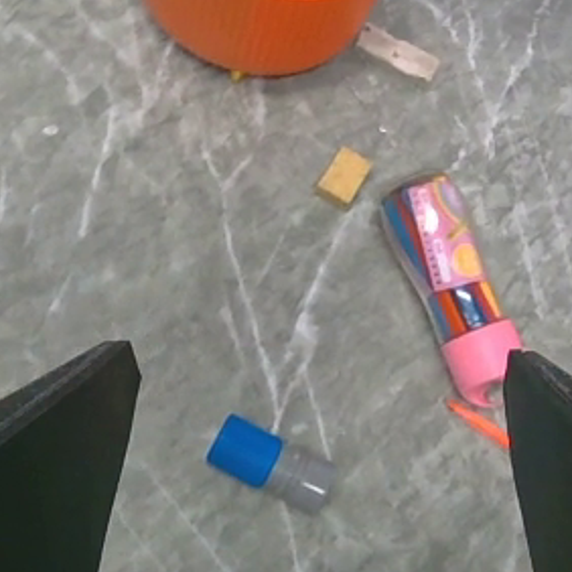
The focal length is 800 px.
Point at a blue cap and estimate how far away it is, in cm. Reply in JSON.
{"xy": [242, 449], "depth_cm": 38.6}
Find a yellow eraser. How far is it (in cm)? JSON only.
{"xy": [341, 183], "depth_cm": 46.8}
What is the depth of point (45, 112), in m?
0.447
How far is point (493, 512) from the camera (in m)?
0.438
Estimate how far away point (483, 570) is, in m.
0.425
